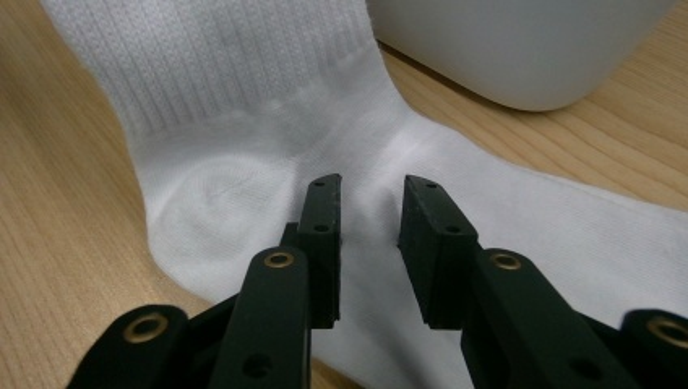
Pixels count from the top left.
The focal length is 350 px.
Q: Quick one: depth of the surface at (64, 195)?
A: 4.8 inches.
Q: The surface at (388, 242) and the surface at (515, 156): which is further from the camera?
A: The surface at (515, 156).
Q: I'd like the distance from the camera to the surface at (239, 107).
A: 4.6 inches.
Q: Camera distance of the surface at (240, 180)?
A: 4.1 inches.
